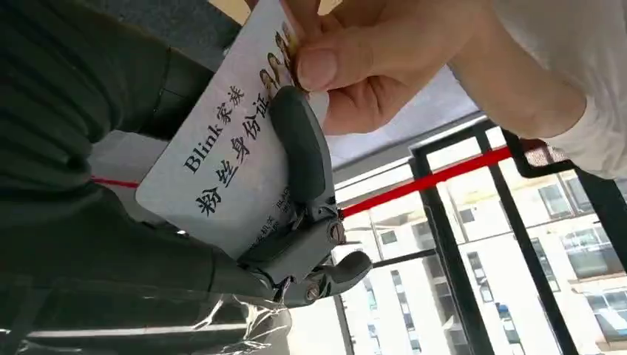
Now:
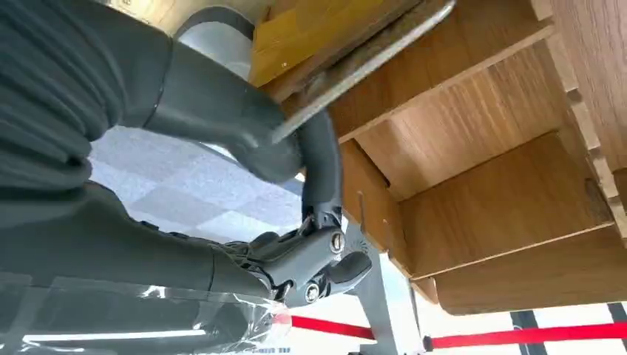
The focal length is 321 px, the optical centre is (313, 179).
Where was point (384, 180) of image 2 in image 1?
out of view
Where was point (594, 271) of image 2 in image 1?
out of view
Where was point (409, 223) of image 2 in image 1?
out of view
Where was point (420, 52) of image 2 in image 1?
out of view
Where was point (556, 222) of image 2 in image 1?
out of view
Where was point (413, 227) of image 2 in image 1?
out of view
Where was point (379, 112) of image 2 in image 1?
out of view
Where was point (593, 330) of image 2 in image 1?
[461, 167]
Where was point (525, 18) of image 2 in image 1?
out of view
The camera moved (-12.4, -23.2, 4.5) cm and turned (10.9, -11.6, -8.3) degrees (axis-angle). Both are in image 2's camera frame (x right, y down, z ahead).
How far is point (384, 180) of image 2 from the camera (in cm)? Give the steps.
Match in image 1: out of view, so can't triangulate
Estimated depth ~ 21.0 cm
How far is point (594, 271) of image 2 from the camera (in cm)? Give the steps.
Match in image 1: out of view, so can't triangulate
Estimated depth ~ 15.9 cm
